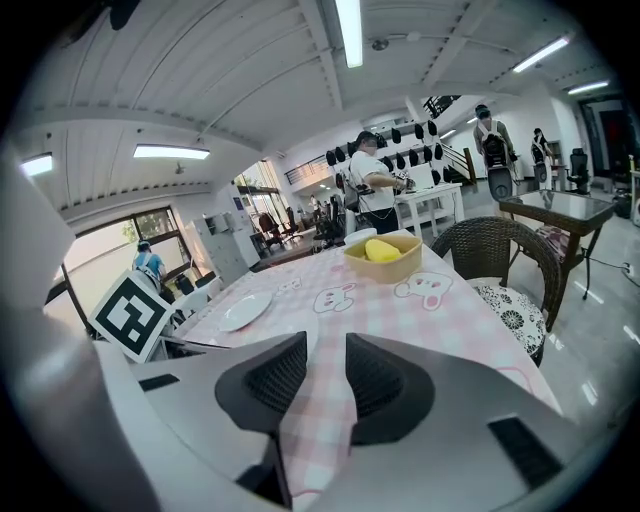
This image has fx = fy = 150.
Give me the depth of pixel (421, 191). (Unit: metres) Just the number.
1.26
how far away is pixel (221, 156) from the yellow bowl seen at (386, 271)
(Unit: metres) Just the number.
3.80
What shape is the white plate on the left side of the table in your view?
The white plate is round.
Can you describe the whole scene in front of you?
I see a table with a pink and white checked cloth in a large, bright indoor space, with my gripper jaws reaching over it. Dishes are set out on the table, and a woven chair stands beside it. Several people are in the background, along with other tables and chairs.
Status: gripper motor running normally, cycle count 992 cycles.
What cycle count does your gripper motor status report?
The status reports a cycle count of 992 cycles.
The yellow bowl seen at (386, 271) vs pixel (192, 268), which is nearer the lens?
yellow bowl seen at (386, 271)
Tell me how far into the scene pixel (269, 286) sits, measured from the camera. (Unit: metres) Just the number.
0.47
